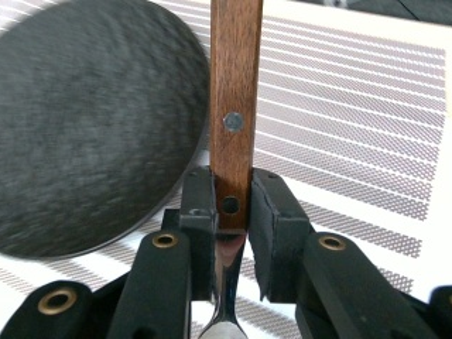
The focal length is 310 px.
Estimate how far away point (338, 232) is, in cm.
18.1
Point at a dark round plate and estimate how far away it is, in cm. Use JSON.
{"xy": [76, 112], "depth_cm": 23.3}
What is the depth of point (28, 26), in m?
0.254
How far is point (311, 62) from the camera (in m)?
0.223
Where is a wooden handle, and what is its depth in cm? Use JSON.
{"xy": [240, 99], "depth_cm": 8.3}
